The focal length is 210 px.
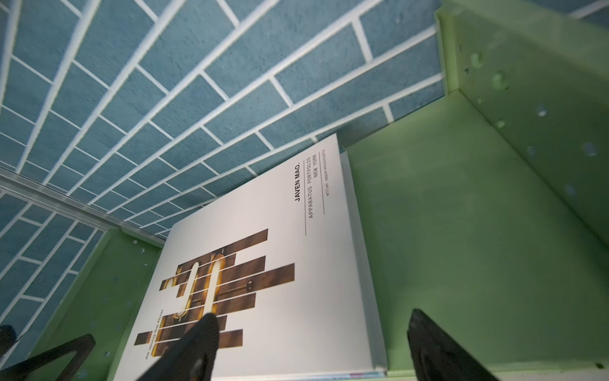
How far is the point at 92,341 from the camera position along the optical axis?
0.727 feet

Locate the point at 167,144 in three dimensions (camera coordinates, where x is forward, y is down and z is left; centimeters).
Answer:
(32.2, -7.4, 21.0)

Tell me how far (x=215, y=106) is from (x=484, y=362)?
0.308 m

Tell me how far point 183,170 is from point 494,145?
0.413 m

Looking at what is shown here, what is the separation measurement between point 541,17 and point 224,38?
8.47 inches

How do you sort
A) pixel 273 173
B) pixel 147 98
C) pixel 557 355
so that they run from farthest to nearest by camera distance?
pixel 147 98, pixel 273 173, pixel 557 355

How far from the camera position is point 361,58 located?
198 millimetres

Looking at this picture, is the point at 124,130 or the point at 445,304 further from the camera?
the point at 124,130

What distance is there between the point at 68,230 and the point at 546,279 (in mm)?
819

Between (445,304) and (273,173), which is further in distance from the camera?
(273,173)

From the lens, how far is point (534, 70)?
9.6 cm

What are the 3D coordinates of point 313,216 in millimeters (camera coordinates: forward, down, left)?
(175, 15, -5)

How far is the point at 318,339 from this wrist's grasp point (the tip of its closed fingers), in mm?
39

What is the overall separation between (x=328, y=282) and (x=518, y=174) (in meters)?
0.145

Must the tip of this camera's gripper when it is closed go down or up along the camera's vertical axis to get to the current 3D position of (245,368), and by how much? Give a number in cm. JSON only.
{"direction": "down", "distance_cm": 5.5}

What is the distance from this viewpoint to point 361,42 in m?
0.188

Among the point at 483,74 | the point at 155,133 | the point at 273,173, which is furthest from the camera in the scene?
the point at 155,133

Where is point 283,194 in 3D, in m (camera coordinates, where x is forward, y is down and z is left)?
(0.213, -0.002, 0.023)

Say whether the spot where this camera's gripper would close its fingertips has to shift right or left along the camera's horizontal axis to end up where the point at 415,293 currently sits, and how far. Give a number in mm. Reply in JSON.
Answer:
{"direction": "right", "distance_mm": 69}

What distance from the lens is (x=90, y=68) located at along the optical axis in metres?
0.237

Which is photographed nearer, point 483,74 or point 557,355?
point 557,355

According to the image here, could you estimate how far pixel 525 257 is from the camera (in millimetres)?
120

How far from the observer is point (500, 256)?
0.126 m

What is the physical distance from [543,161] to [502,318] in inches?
3.45

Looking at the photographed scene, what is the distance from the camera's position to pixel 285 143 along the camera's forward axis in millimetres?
291

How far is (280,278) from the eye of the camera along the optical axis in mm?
164

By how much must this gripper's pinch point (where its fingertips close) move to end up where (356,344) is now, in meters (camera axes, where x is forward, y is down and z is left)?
(0.018, 0.021, -0.025)
